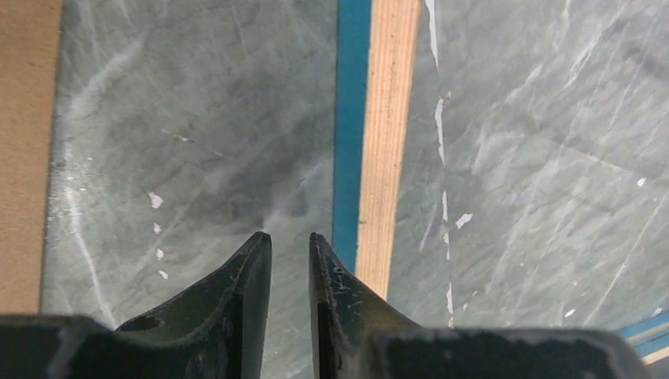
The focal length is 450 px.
Depth to the point at (339, 38), please. [inches] No need to be exact. Answer in JSON.
Answer:
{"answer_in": 5}
Could you work out the distance between the point at (339, 38) and the point at (498, 112) (inches)? No need to be exact. Answer in JSON.
Answer:
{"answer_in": 3}
Does the point at (87, 79) lie farther from the camera than the point at (534, 136)? Answer in JSON.
Answer:
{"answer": false}
